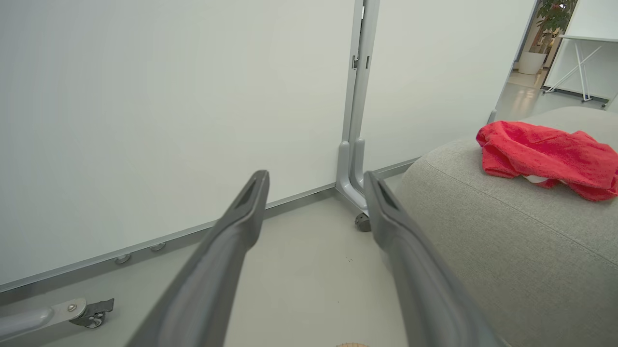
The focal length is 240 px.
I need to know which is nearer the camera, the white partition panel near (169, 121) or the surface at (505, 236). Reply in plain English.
The surface at (505, 236).

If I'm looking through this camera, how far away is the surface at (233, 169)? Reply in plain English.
Roughly 61.6 centimetres.

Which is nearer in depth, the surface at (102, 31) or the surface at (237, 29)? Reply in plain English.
The surface at (102, 31) is the nearer one.

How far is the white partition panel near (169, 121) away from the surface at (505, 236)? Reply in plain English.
Best guess: 64.7 centimetres.

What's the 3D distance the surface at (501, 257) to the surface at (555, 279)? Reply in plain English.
I get 6.7 centimetres.

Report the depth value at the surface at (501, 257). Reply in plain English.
It's 35.8 centimetres away.

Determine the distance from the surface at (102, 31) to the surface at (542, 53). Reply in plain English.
Somewhere around 550.9 centimetres.

